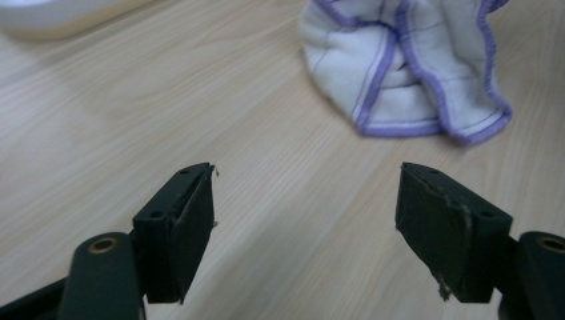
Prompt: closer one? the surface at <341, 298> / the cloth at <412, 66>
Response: The surface at <341, 298>

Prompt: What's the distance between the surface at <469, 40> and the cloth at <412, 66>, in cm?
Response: 3.4cm

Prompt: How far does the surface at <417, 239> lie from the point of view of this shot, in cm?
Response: 8.7cm

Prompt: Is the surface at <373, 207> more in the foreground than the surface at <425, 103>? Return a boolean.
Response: True

